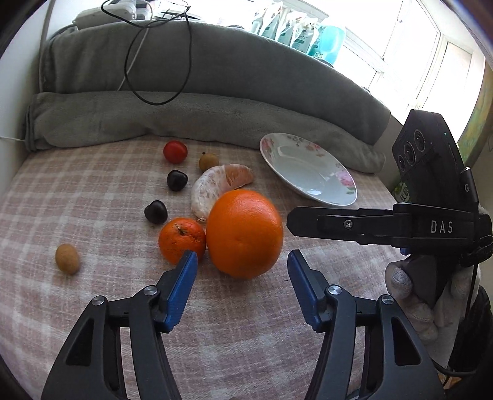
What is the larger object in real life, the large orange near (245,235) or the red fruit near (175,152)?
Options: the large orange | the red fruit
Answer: the large orange
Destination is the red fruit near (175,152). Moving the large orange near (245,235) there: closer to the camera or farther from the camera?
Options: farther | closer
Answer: farther
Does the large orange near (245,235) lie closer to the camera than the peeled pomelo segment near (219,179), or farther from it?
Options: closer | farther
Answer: closer
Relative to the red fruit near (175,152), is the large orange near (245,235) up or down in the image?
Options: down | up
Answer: down
